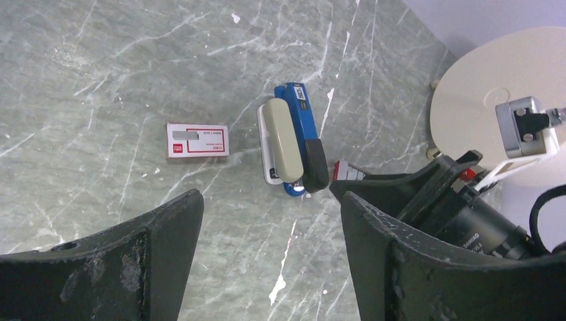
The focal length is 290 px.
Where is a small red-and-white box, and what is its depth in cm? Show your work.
Pixel: (195, 140)
Edge pixels: (167, 140), (227, 140)
Apparent size = 227 - 167 = 60 px
Actual size ≈ 6.6 cm
Distance = focal length * actual size / apparent size = 290 * 6.6 / 60 = 31.9 cm
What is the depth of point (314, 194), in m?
0.421
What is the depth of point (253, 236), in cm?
36.6
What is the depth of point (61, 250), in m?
0.074
